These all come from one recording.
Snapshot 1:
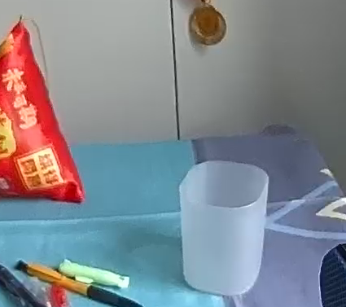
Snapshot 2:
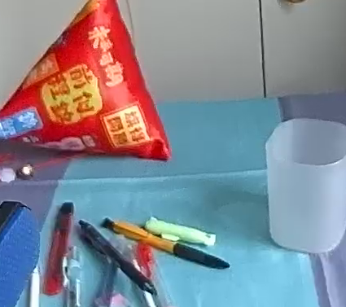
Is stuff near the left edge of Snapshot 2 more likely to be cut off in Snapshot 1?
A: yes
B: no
A
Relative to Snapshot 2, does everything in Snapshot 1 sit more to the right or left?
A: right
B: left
B
